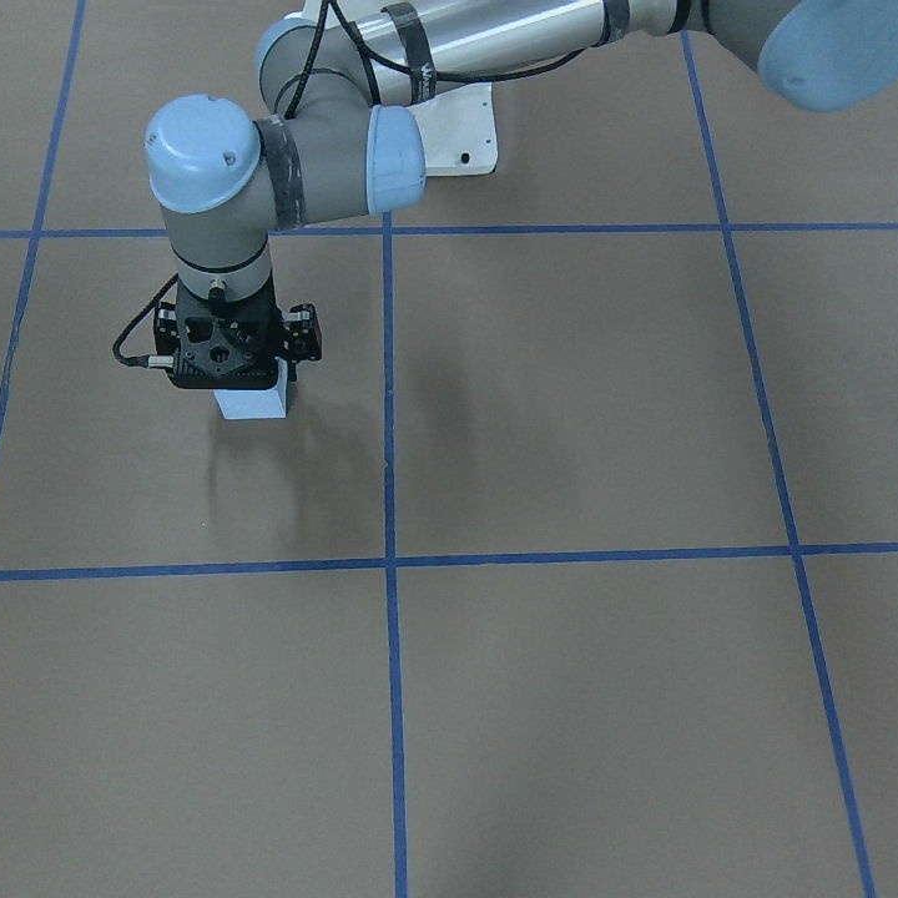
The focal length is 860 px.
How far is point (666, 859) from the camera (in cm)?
73.9
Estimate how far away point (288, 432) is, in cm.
88.6
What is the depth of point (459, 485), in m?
0.876
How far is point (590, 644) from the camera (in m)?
0.810
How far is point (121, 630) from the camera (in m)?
0.796
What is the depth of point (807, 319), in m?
0.974
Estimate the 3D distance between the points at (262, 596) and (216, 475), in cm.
13.8
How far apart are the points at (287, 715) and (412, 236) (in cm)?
54.6
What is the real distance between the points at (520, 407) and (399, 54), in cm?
36.8
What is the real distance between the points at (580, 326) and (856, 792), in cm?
53.2
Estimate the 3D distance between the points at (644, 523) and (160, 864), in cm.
53.6
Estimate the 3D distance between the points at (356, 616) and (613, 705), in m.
0.251
